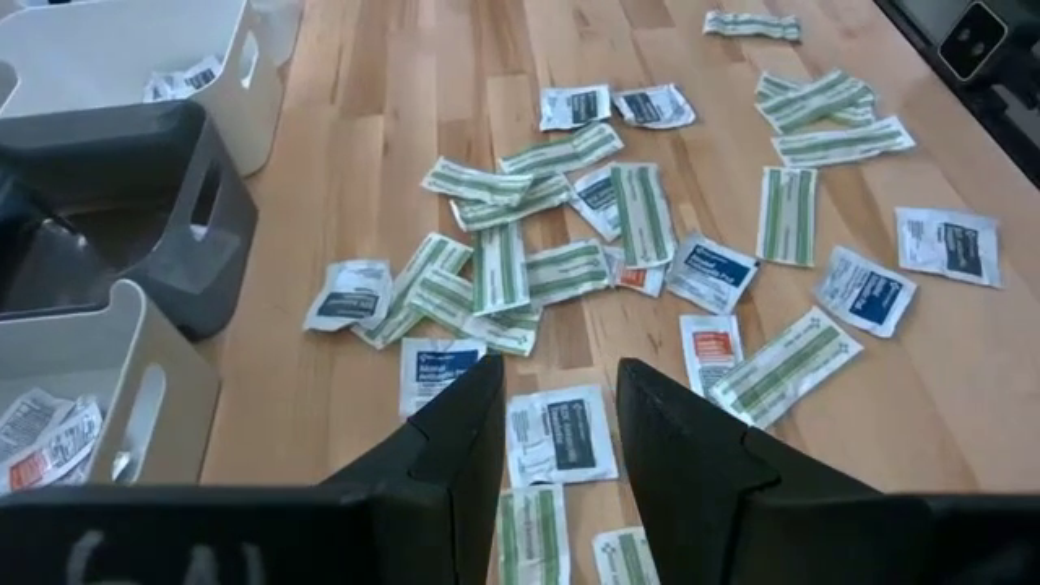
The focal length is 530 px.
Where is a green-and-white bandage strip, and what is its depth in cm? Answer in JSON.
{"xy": [818, 148], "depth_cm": 37.9}
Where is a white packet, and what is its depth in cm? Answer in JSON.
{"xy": [865, 293], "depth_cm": 31.3}
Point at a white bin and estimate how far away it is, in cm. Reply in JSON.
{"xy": [109, 355], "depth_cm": 31.2}
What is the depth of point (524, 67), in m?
0.455
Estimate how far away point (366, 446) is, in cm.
28.5
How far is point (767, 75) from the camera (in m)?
0.426
